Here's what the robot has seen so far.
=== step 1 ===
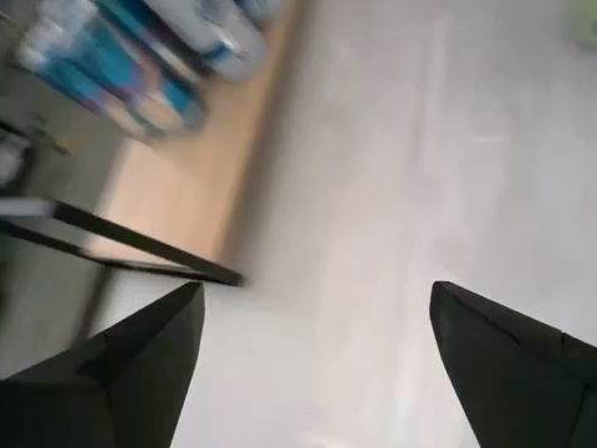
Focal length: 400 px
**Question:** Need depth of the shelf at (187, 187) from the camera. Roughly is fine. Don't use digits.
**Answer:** Thirty-seven centimetres

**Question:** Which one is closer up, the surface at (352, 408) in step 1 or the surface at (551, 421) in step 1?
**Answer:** The surface at (551, 421) in step 1

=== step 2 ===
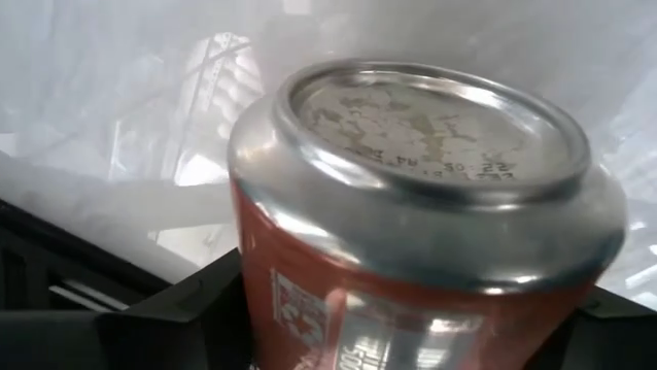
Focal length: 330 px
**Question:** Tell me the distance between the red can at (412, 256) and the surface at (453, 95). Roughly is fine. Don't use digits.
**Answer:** Six centimetres

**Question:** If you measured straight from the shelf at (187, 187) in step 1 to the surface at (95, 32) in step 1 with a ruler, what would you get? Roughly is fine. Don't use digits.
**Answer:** Fifteen centimetres

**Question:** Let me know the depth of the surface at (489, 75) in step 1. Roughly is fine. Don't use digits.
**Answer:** Thirty-one centimetres

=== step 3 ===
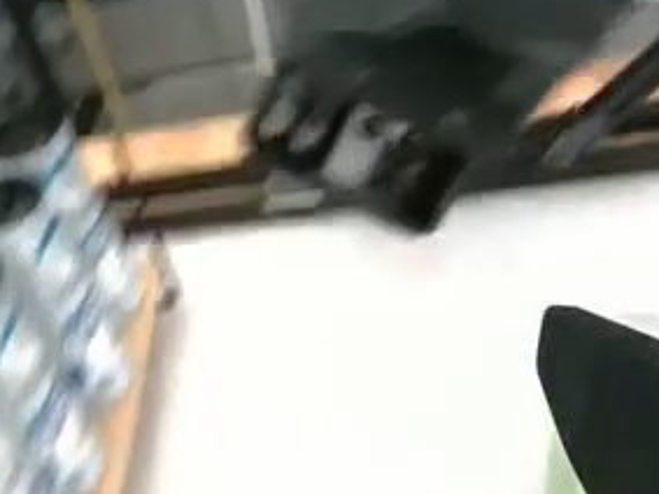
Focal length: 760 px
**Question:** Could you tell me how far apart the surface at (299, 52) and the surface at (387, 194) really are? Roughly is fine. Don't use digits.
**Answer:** Four centimetres

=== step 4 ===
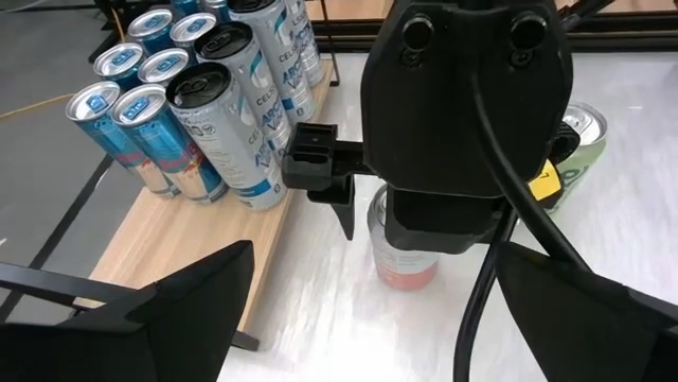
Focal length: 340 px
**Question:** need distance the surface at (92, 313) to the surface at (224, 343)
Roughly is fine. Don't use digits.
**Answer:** Three centimetres

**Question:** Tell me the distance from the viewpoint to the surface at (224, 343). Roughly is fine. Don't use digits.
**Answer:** Nine centimetres

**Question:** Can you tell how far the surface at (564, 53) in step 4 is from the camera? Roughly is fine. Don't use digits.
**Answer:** Nine centimetres

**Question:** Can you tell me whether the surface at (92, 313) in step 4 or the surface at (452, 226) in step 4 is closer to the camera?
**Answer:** The surface at (92, 313) in step 4

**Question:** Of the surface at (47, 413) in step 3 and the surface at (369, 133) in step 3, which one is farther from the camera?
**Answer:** The surface at (47, 413) in step 3

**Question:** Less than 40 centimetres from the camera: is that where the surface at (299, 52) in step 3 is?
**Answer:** Yes

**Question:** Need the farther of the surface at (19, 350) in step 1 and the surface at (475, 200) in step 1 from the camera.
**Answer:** The surface at (19, 350) in step 1

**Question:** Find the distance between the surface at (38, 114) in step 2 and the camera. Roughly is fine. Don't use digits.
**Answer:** Twelve centimetres

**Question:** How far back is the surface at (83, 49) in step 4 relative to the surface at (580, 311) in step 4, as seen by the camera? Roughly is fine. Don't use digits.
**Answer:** Two hundred forty-two centimetres

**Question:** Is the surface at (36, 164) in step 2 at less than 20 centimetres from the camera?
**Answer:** Yes

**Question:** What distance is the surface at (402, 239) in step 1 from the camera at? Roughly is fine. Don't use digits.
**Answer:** Thirty centimetres

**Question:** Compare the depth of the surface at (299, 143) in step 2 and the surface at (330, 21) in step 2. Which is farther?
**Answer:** The surface at (330, 21) in step 2

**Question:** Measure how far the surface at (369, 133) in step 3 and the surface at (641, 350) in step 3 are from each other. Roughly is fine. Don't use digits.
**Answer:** Ten centimetres

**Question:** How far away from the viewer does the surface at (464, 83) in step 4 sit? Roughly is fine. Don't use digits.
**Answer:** Ten centimetres

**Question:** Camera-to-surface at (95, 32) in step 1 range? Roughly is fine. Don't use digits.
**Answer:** Thirty-three centimetres

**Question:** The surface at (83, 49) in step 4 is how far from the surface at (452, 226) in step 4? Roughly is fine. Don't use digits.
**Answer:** Three hundred twenty-three centimetres

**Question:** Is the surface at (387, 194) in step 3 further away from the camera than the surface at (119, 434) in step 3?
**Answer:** No

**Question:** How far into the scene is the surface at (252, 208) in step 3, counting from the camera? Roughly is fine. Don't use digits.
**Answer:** Sixty-five centimetres

